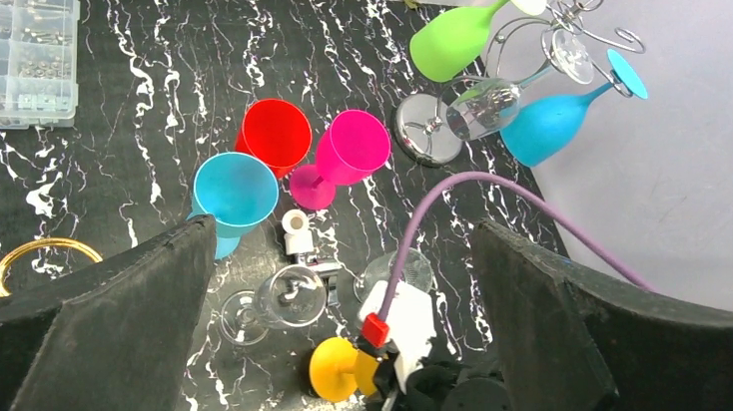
lateral correction for the blue cup located at (234, 187): Left.
distance from fingertips to the pink cup located at (355, 146): 43.6 centimetres.
claw tip to the red cup located at (276, 132) distance: 40.4 centimetres.
